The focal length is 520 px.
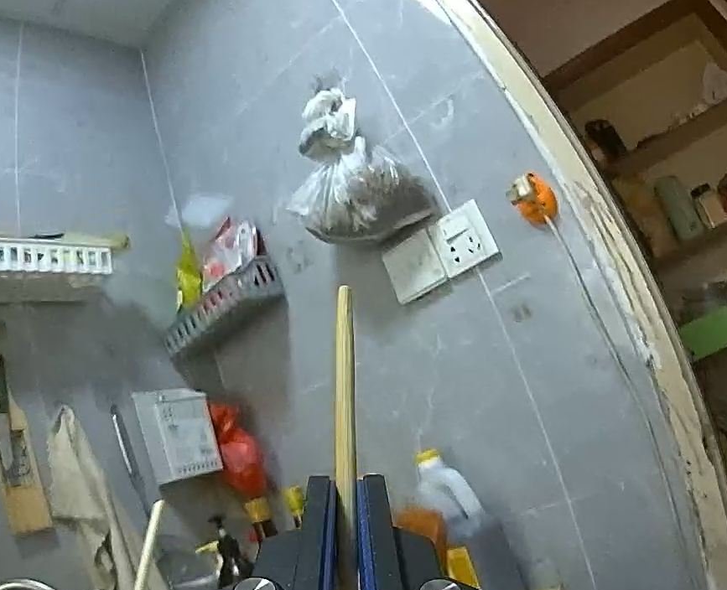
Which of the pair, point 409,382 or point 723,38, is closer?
point 409,382

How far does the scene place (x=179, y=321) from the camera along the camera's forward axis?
92.9 centimetres

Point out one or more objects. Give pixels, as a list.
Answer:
- tan chopstick (344,402)

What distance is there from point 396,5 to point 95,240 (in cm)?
66.3

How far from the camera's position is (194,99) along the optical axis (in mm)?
1138

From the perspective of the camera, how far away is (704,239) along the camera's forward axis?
1.549 meters

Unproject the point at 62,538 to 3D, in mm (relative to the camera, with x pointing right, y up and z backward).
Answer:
(-461, -361, -626)

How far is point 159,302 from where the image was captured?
1.002m

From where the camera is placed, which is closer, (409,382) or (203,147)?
(409,382)

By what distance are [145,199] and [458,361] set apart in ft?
2.631

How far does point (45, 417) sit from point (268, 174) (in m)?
0.599

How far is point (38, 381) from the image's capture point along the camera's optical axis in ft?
2.380

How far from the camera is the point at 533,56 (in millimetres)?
1875

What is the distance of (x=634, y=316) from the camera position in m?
0.586

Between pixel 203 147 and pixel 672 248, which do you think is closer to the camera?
pixel 203 147

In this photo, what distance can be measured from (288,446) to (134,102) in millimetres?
986

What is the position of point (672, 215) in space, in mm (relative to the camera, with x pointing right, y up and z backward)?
(1129, 320, -1634)

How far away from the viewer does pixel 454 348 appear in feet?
2.378
